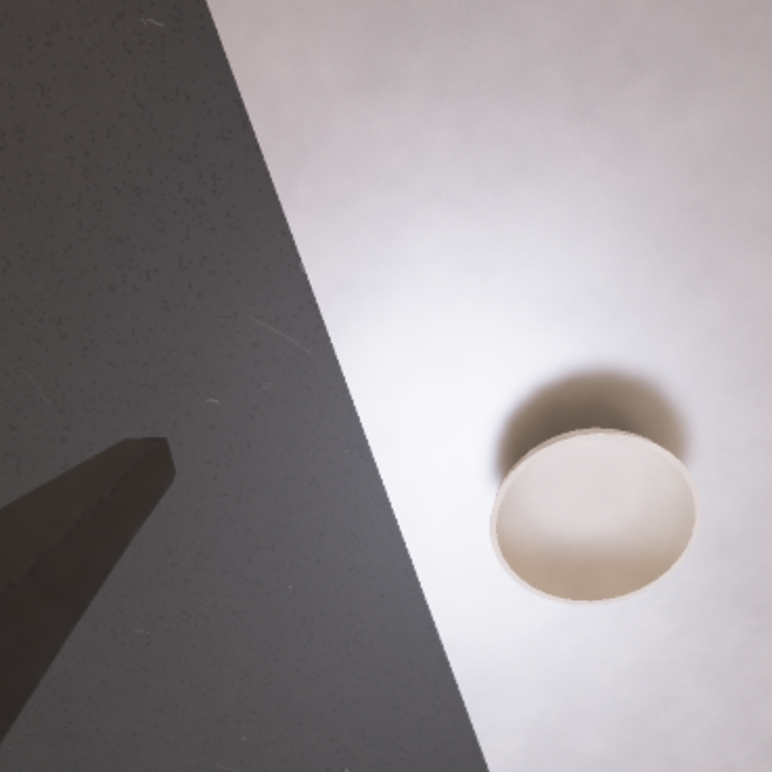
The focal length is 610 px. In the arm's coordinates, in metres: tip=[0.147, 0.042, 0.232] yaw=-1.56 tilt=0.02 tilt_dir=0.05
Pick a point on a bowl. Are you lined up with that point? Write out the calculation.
Bowl: at (595, 517)
Where the gripper would land: (469, 231)
Error right in the image ~ 0.059 m
Error up in the image ~ -0.139 m
Image right, in the arm's axes = (cos(yaw), sin(yaw)) = (cos(-1.56), sin(-1.56)) = (0.011, -1.000)
Image up, in the arm's axes = (-sin(yaw), cos(yaw)) = (1.000, 0.011)
Move = error right * image right + error up * image up = 0.059 * (0.011, -1.000) + (-0.139) * (1.000, 0.011) = (-0.138, -0.061) m
Goal = tip + move = (0.147, 0.042) + (-0.138, -0.061) = (0.009, -0.019) m
Distance to move = sqrt((-0.138)**2 + (-0.061)**2) = 0.151 m
Lined up (within 0.02 m)? 0.151 >= 0.02, so no
